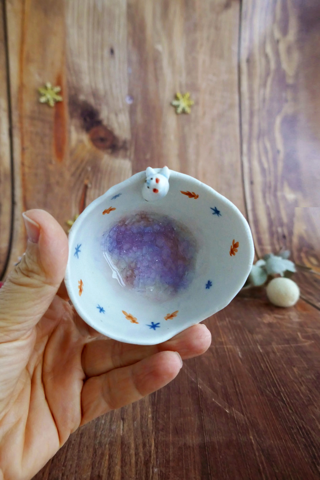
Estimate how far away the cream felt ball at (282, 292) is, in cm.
37.5
